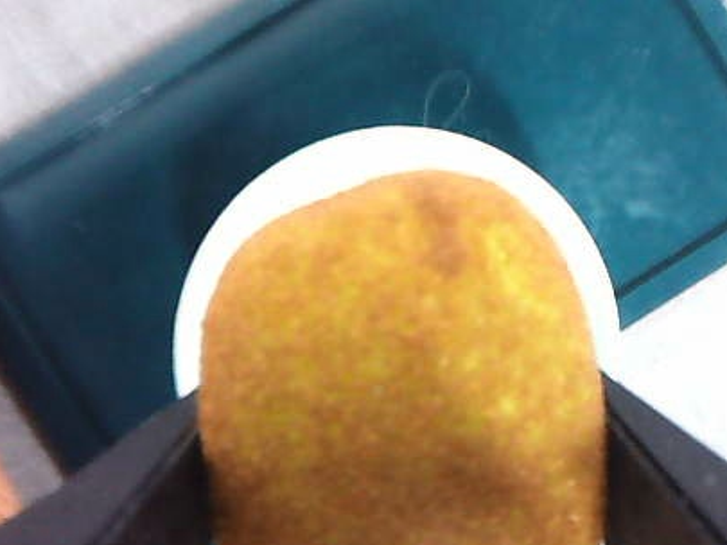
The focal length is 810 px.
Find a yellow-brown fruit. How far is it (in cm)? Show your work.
Pixel: (406, 398)
Opposite edges: (198, 399), (602, 399)
Apparent size = 602 - 198 = 404 px
Actual size ≈ 5.2 cm
Distance from the camera = focal length * actual size / apparent size = 810 * 5.2 / 404 = 10.4 cm
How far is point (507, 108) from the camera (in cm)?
28.7
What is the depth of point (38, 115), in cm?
28.1
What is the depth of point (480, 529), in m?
0.100
